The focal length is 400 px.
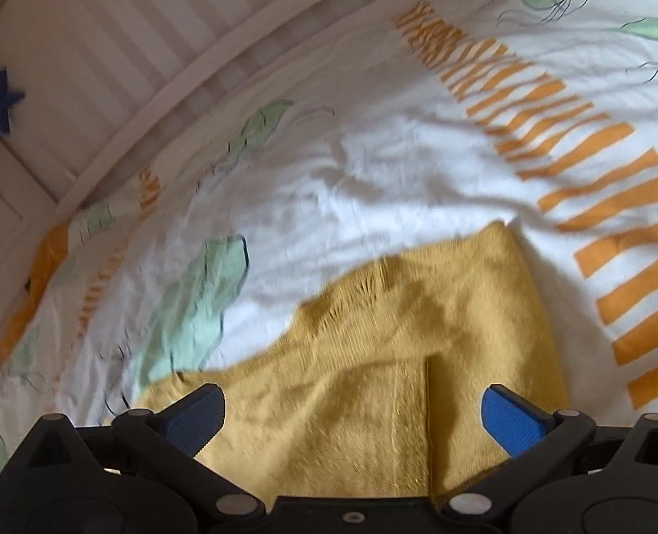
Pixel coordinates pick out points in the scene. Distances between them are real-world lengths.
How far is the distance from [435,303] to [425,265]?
0.129 ft

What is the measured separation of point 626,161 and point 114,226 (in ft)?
3.889

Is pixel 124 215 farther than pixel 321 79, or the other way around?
pixel 124 215

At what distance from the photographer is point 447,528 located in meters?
0.048

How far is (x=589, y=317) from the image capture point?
160 mm

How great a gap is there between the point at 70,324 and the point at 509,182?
35.07 inches

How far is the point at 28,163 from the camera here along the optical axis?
112.9cm

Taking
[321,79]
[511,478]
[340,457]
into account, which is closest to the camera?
[511,478]

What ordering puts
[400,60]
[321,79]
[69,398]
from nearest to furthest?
1. [69,398]
2. [400,60]
3. [321,79]

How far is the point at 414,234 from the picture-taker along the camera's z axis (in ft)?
0.917

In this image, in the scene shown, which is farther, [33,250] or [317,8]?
[33,250]

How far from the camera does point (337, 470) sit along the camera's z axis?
175 millimetres

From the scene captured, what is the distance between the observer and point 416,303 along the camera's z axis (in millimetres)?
222

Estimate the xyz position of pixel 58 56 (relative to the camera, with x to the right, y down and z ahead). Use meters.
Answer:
(-0.866, -0.685, 0.906)

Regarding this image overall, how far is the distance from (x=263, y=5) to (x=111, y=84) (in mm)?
519

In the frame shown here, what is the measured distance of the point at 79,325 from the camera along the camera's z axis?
741mm

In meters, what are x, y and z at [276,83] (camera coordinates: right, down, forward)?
(-0.136, -0.463, 0.918)

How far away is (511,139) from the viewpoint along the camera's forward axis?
288mm

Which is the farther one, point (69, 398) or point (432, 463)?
point (69, 398)

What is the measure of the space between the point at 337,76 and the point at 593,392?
2.483 ft

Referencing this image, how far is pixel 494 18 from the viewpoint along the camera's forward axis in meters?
0.495

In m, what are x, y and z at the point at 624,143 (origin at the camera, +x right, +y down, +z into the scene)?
(0.198, -0.090, 0.206)

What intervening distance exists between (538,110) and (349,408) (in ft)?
0.933
